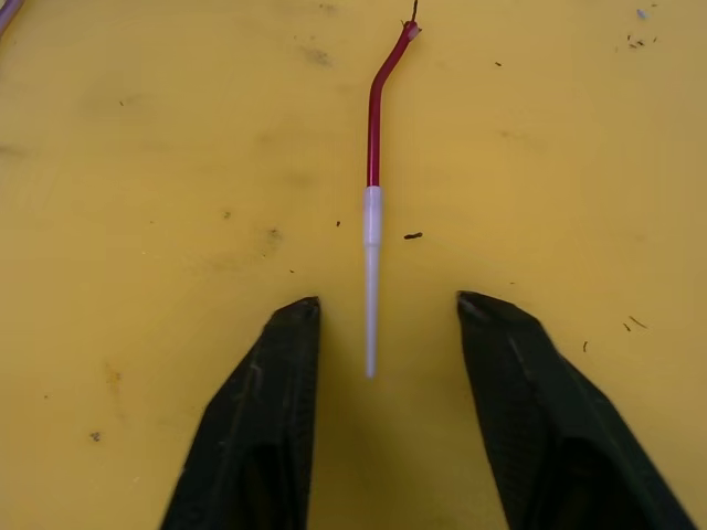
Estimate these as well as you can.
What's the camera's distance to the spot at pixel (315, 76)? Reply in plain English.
The spot at pixel (315, 76) has a depth from the camera of 122 millimeters.

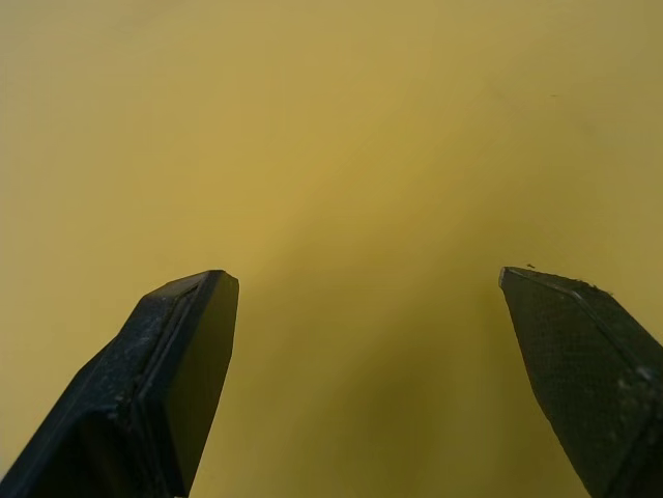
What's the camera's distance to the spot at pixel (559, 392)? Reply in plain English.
The spot at pixel (559, 392) has a depth from the camera of 77 millimeters.

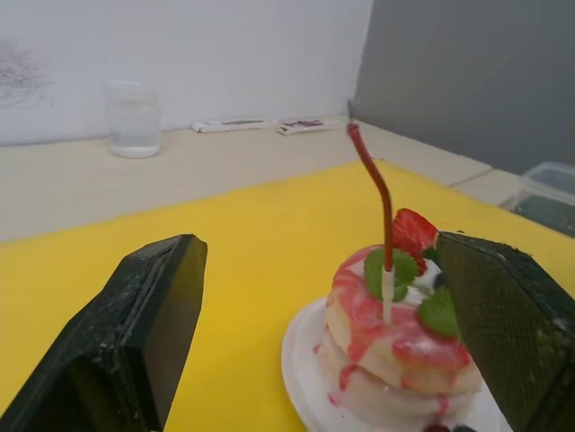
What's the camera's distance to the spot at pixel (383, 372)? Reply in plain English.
The spot at pixel (383, 372) has a depth from the camera of 153 millimeters.

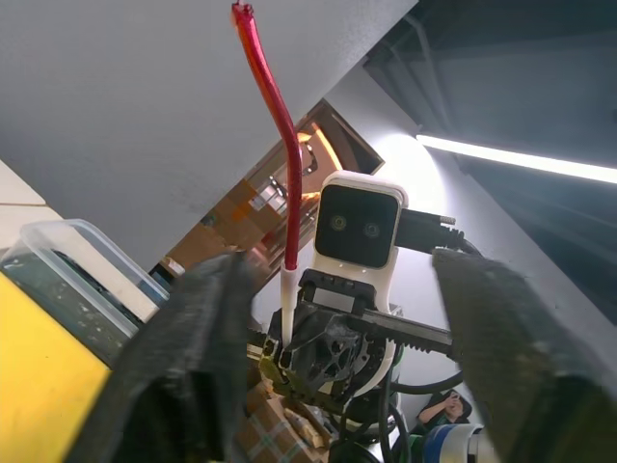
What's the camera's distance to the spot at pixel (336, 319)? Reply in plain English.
The spot at pixel (336, 319) has a depth from the camera of 165 millimeters.

